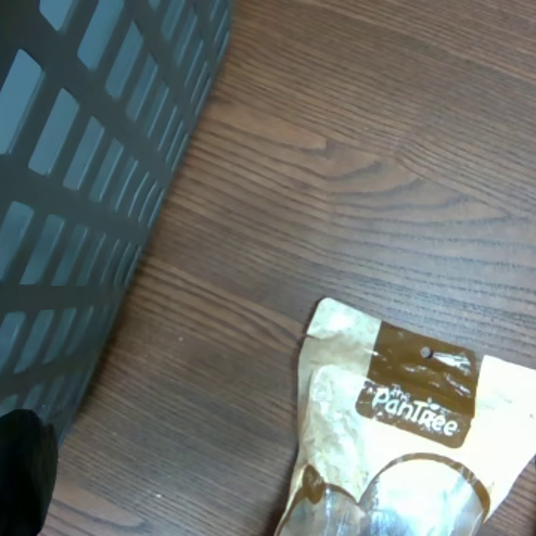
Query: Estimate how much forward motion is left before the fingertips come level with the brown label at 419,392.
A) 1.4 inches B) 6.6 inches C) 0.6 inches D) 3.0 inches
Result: B) 6.6 inches
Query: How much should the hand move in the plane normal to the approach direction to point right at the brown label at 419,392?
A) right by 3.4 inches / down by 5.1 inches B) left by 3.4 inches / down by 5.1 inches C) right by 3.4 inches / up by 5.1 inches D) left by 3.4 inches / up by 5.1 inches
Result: A) right by 3.4 inches / down by 5.1 inches
